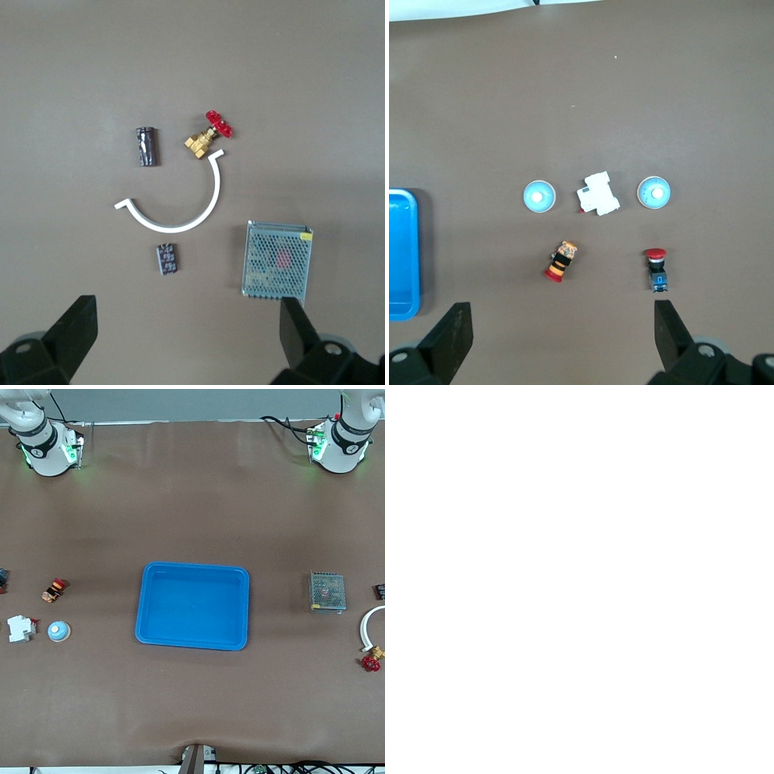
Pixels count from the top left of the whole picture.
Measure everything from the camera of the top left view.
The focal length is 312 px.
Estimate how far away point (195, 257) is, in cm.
53.9
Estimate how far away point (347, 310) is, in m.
0.541
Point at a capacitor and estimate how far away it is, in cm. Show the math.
Location: (146, 147)
Edge pixels: (144, 126), (148, 166)
Apparent size = sqrt((148 - 144)^2 + (166 - 126)^2) = 40 px
Actual size ≈ 6.3 cm
Depth = focal length * actual size / apparent size = 312 * 6.3 / 40 = 49.1 cm
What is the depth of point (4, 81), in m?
0.515
